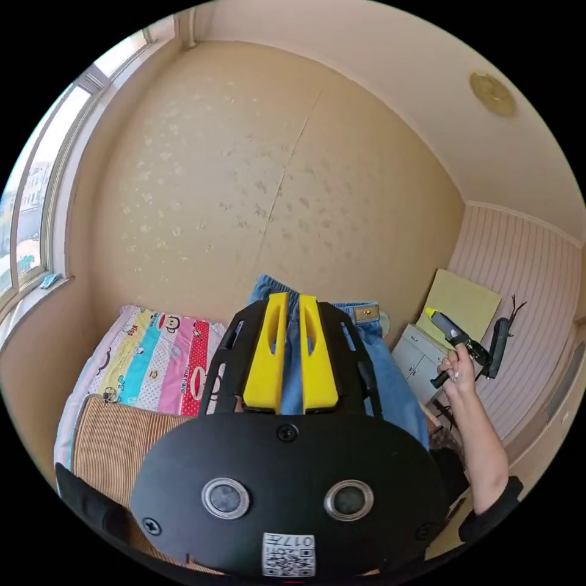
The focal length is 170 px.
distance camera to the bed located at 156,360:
0.640 m
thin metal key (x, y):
not found
